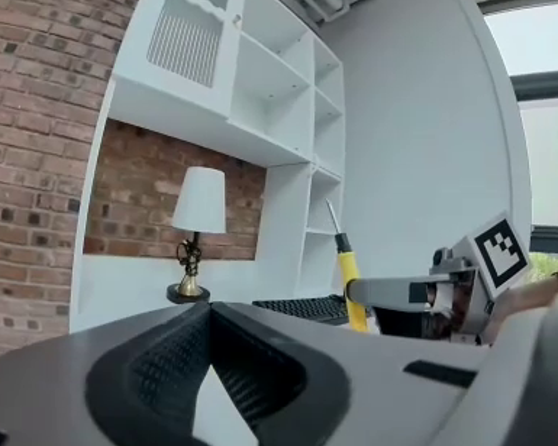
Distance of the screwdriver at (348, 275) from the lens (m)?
Roughly 0.252m
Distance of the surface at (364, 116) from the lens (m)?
Roughly 1.262m
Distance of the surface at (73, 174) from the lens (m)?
Roughly 0.454m
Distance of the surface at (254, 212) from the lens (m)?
Roughly 1.049m
